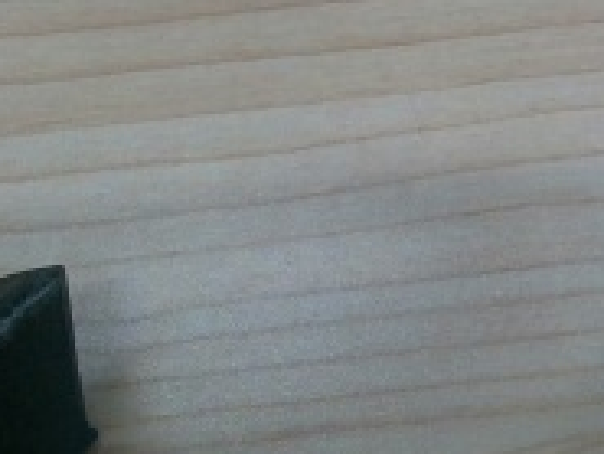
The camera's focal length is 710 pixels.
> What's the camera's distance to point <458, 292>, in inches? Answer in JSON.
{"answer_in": 4.7}
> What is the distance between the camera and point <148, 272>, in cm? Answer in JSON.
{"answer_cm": 12.5}
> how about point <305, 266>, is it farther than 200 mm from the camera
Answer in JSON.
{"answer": false}
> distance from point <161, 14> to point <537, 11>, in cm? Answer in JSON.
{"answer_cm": 7.8}
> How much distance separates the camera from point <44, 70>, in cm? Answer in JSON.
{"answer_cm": 14.7}
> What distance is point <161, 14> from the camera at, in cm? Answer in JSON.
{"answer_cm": 15.3}
